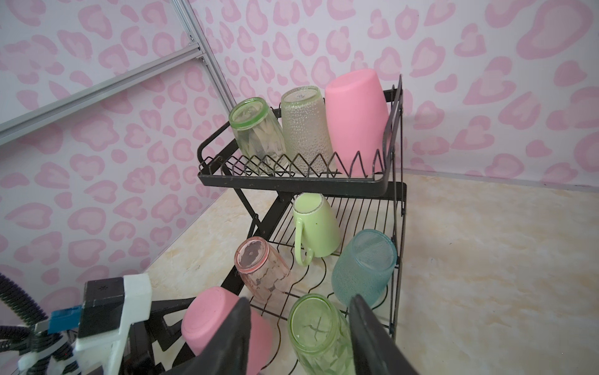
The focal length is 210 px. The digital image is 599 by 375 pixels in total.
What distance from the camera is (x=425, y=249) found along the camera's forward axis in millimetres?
381

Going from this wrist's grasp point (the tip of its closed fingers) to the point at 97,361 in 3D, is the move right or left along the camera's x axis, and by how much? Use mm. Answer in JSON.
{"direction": "left", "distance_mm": 168}

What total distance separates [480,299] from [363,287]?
18.4 cm

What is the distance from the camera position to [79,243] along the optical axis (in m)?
0.538

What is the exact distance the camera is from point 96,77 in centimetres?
51.8

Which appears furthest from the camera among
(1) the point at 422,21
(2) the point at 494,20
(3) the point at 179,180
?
(3) the point at 179,180

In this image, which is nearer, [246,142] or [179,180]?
[246,142]

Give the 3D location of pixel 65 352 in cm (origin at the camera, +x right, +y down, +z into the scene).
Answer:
(-18.2, 11.9, 16.2)

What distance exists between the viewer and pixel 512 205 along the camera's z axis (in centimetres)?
38.6

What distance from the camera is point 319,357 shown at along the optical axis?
9.01 inches

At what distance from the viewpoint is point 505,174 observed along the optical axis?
44.6 cm

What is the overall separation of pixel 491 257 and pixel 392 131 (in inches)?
11.15

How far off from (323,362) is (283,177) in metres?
0.198

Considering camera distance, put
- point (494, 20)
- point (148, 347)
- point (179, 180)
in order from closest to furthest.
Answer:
point (148, 347) → point (494, 20) → point (179, 180)

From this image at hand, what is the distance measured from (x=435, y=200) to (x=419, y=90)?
0.220 m

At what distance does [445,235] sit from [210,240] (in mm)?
560

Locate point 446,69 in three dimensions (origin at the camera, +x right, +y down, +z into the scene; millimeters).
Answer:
(282, -212, 397)

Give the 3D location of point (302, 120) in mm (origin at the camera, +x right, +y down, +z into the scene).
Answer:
(6, -81, 266)

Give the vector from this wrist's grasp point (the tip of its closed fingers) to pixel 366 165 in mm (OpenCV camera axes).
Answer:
(85, -77, 163)

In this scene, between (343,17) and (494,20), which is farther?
(343,17)

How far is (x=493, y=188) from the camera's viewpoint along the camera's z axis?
0.423 meters

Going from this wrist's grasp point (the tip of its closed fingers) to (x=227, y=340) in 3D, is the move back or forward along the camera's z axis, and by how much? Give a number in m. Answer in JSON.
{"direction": "back", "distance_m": 0.026}

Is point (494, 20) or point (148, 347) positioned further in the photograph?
point (494, 20)

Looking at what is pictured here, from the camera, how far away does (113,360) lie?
0.179 metres

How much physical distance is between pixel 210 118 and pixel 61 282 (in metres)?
0.584

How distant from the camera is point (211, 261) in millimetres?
532

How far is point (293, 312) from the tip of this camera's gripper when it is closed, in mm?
194
